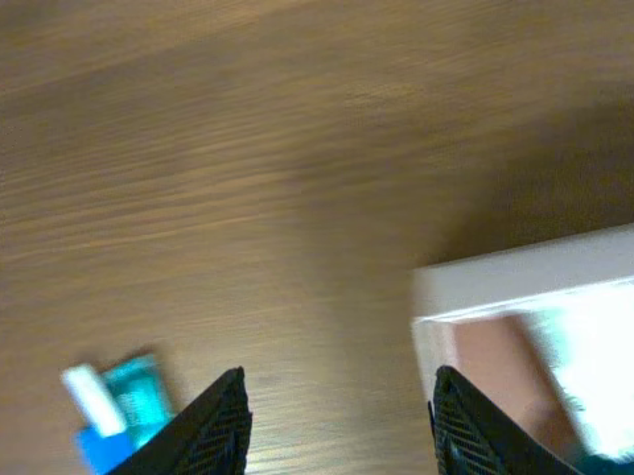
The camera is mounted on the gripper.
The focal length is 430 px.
1. Depth-wise, the surface at (457, 364) or the surface at (35, 407): which comes first?
the surface at (457, 364)
2. Estimate the distance between the camera and the surface at (304, 368).
approx. 247 mm
3. How far away from the viewer does the surface at (577, 231) sit?
approx. 203 mm
4. Give me the range from the camera to the surface at (144, 403).
approx. 263 mm
5. Along the viewing direction, how far away is the surface at (385, 234)?
approx. 228 mm
6. Depth reading at the surface at (274, 201)?
approx. 242 mm
